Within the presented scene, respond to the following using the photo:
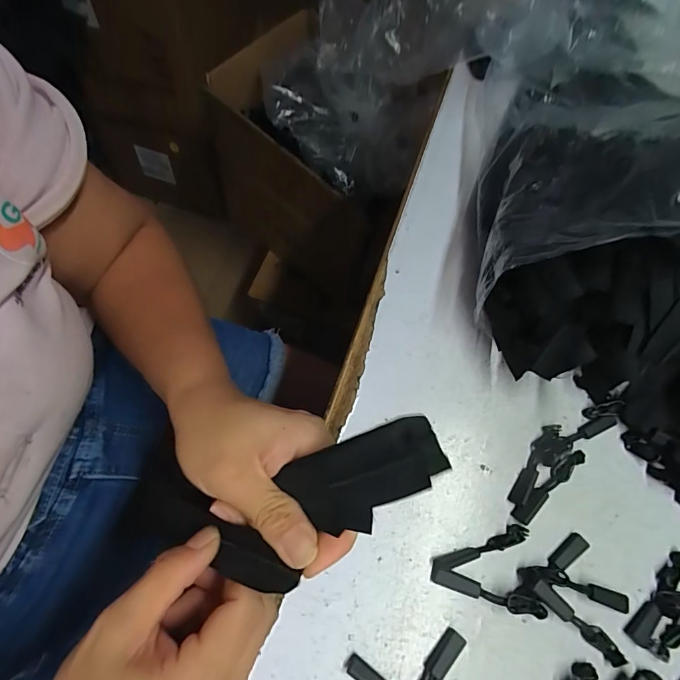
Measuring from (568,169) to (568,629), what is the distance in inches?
10.40

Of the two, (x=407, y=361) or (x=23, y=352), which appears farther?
(x=407, y=361)

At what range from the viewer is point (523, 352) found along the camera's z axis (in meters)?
0.255

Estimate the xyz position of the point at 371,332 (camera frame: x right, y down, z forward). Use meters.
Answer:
(0.020, -0.004, 0.286)

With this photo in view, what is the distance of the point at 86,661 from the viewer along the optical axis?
153mm

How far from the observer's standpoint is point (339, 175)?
0.588 metres

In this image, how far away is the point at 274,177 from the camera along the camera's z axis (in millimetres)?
679

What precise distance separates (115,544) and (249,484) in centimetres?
19.7

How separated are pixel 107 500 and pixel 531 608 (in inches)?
10.99

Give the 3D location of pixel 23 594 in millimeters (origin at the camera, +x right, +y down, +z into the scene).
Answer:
(-206, 165, 250)

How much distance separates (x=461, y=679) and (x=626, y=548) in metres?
0.121

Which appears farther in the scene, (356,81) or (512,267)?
(356,81)

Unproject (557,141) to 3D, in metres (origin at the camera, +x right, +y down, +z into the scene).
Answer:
(0.139, -0.127, 0.283)

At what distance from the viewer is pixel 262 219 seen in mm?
832

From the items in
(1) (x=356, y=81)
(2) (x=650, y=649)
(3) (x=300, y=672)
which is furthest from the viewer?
(1) (x=356, y=81)

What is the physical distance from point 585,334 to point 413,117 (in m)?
0.495

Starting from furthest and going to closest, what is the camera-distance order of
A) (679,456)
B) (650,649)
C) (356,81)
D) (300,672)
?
(356,81), (679,456), (650,649), (300,672)

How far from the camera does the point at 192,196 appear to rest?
45.29 inches

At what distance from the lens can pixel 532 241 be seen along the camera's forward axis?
23.7cm

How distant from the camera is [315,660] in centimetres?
20.4

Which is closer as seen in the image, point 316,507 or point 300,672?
point 316,507

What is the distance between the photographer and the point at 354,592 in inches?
8.59

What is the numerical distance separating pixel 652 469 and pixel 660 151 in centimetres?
18.9
